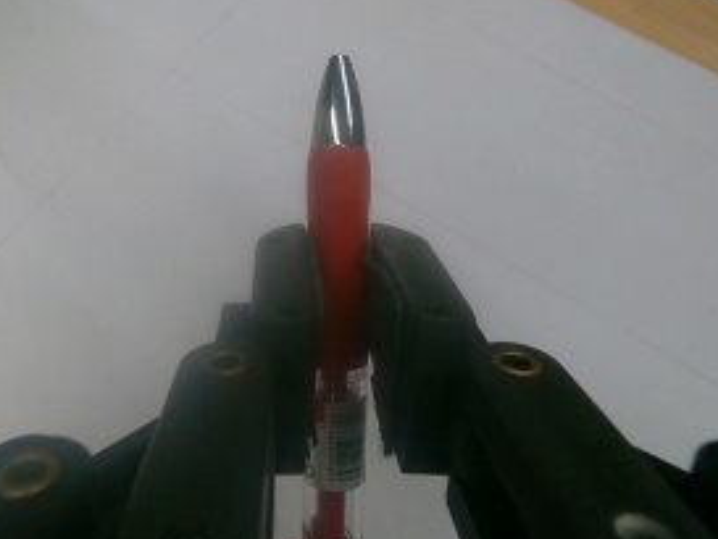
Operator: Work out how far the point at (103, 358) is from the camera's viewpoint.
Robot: 16.2 cm.
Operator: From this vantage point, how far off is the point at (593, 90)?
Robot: 25.9 cm.
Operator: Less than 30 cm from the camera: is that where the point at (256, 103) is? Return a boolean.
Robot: True
